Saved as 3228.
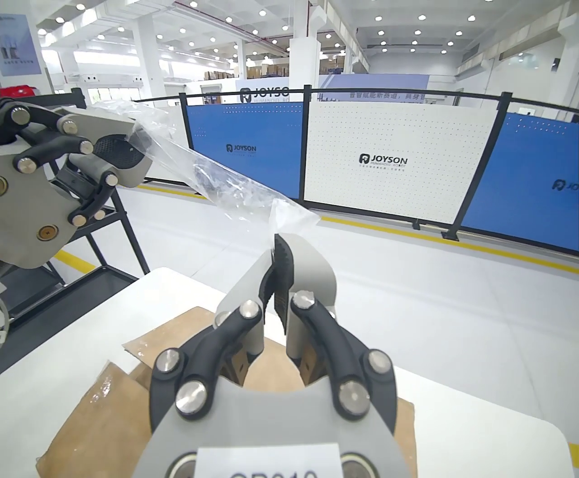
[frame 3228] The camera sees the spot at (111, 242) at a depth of 171 centimetres.
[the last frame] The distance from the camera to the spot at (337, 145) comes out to 209 centimetres.
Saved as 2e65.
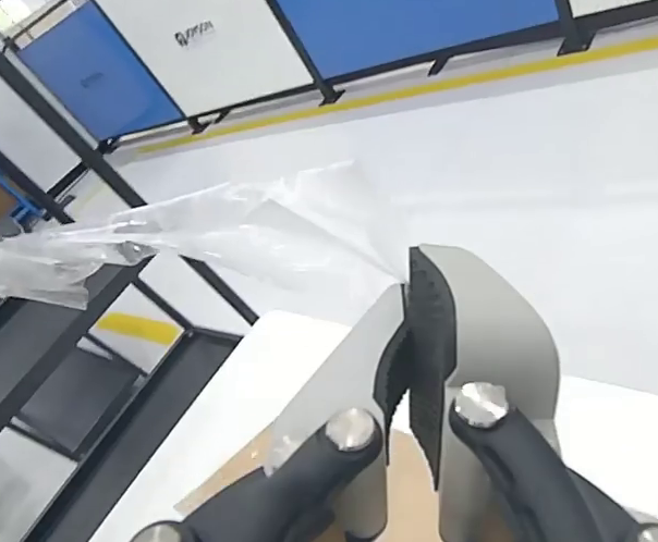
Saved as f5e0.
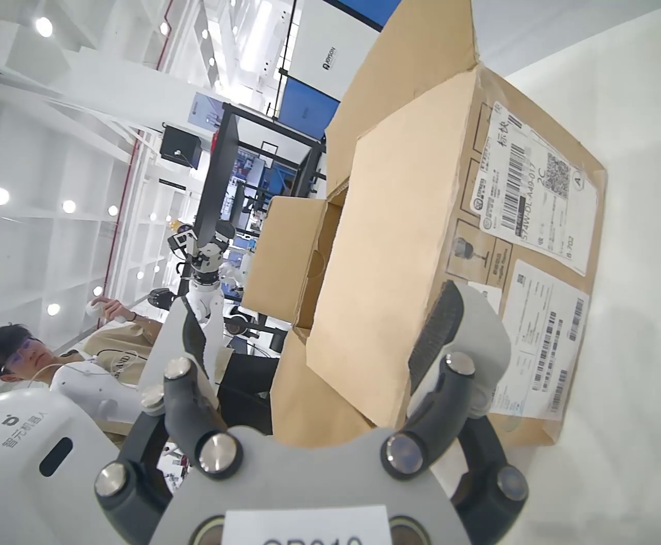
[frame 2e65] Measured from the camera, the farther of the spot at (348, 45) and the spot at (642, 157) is the spot at (348, 45).
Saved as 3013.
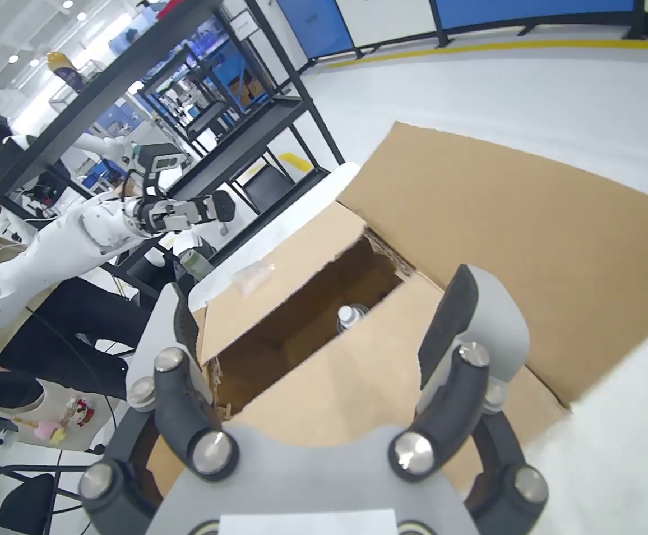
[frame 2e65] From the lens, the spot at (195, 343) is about 128 centimetres away.
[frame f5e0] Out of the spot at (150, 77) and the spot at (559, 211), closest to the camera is the spot at (559, 211).
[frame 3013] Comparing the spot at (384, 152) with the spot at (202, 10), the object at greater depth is the spot at (202, 10).
